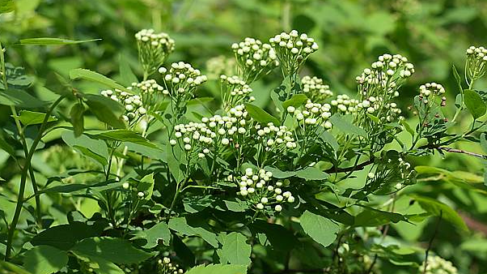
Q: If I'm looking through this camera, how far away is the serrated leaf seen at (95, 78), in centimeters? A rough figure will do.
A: Approx. 46 cm.
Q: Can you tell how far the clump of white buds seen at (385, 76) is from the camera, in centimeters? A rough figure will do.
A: Approx. 49 cm.
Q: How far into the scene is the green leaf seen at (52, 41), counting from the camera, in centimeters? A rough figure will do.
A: Approx. 47 cm.
